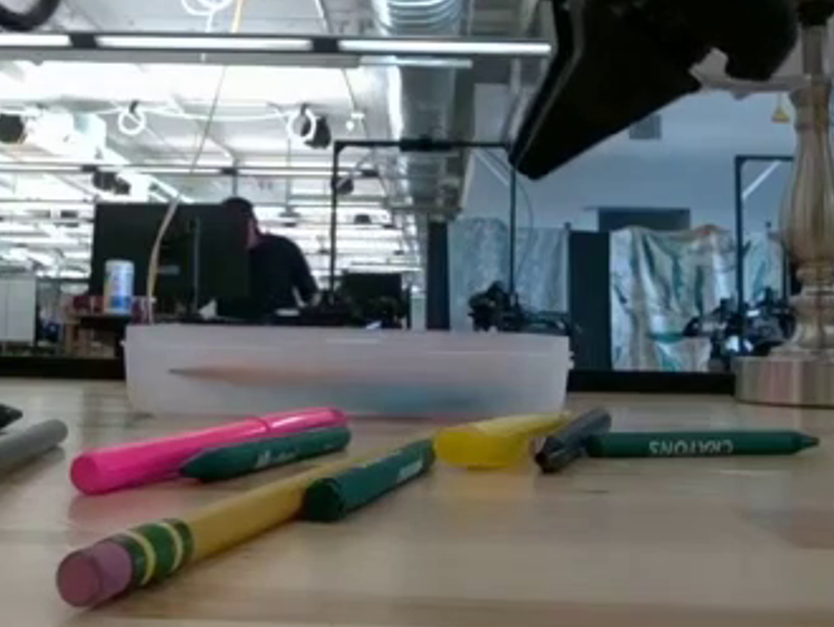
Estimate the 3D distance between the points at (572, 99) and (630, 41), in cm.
3.6
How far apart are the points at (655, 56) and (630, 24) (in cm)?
1.6
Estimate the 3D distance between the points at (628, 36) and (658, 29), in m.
0.013
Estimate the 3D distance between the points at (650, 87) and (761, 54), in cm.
6.5
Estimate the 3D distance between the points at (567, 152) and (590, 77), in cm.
3.3
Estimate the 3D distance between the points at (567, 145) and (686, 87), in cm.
5.4
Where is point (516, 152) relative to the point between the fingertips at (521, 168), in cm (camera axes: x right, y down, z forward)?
-0.1, -0.8, 0.9
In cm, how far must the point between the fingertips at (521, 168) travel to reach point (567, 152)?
2.7
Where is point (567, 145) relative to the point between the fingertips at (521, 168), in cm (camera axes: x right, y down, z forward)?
1.7, -0.7, -2.2
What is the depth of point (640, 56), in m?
0.329
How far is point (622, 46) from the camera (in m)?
0.334
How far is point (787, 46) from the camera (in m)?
0.276
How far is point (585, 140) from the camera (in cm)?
35.1
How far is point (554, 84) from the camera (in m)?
0.379
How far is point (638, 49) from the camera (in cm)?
31.9
